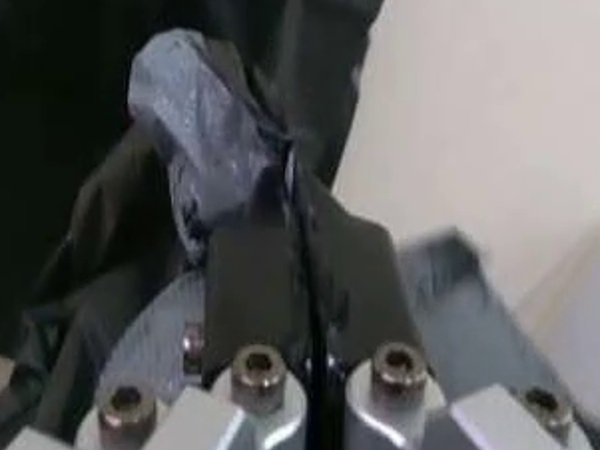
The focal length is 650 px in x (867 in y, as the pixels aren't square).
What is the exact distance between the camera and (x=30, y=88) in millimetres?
385

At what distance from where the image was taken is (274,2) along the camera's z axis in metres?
0.393

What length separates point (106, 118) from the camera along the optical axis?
403mm

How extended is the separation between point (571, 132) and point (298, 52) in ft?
1.155

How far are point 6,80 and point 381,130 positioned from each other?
314mm

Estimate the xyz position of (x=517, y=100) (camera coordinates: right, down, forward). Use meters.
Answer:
(0.199, -0.086, 0.613)

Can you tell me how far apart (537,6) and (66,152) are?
0.405 m

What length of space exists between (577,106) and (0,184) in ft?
1.728

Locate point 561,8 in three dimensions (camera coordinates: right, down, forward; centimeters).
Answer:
(22.6, -14.2, 58.1)

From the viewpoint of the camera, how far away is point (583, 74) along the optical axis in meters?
0.629

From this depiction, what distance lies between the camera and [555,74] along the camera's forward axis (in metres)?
0.614

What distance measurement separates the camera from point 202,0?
1.264 ft

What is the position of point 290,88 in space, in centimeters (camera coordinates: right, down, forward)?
(-0.7, -7.1, 44.5)

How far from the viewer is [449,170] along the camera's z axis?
0.621 metres

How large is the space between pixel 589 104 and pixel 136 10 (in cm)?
46.4

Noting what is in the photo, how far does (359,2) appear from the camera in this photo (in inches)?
18.06

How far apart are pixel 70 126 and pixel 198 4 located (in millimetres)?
102

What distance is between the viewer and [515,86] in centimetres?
60.3
